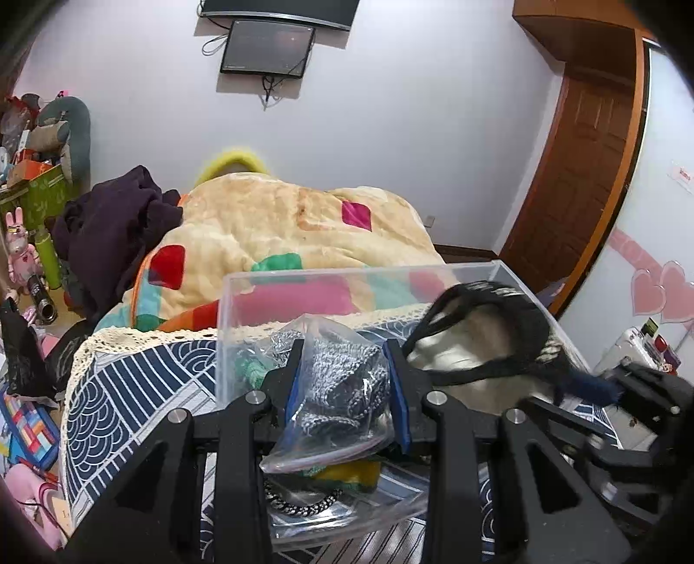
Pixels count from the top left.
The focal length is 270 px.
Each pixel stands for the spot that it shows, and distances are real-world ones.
the spot at pixel x=138, y=251 to the spot at pixel x=191, y=132 straight line: 38.3 in
closest between the spot at pixel x=138, y=251 and the spot at pixel x=466, y=398: the spot at pixel x=466, y=398
camera depth of the spot at pixel x=570, y=324: 39.8 in
3D distance between the spot at pixel x=570, y=324 and the spot at pixel x=279, y=226: 55.9 in
depth of the spot at pixel x=279, y=226: 22.4 in
sensor-to-spot at pixel x=214, y=255 distance: 18.1 in
camera range to the spot at pixel x=562, y=303: 40.7 in
the spot at pixel x=191, y=132 z distance from camera: 39.8 in
